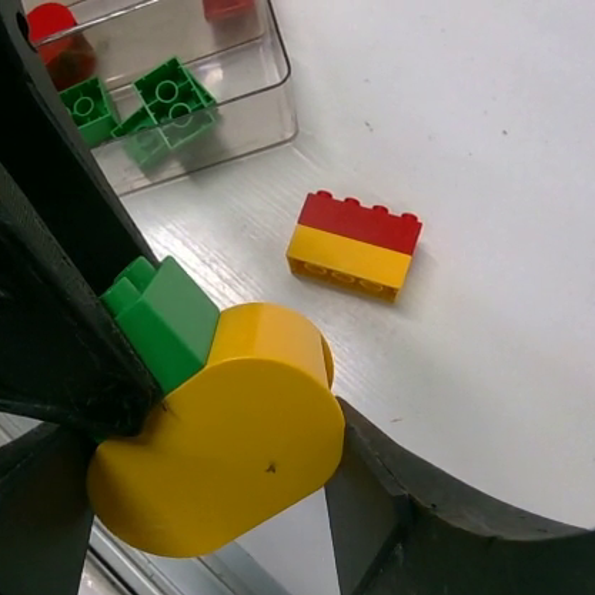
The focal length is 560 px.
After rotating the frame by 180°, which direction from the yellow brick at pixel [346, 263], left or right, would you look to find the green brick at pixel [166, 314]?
right
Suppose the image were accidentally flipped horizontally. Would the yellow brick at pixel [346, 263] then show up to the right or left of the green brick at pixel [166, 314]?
left
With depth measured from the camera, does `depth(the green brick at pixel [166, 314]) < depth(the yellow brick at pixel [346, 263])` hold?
yes
